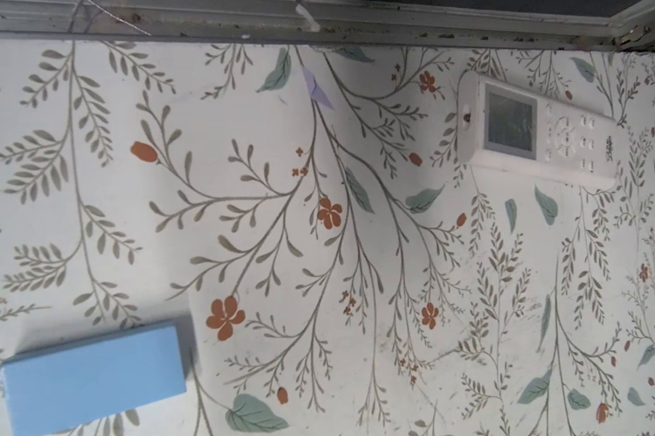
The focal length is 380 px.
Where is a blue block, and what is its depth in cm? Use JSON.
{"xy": [73, 384], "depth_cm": 14.7}
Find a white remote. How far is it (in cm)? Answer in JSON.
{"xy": [527, 133], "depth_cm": 25.9}
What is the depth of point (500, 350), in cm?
26.9
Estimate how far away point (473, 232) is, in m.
0.26
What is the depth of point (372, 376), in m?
0.22
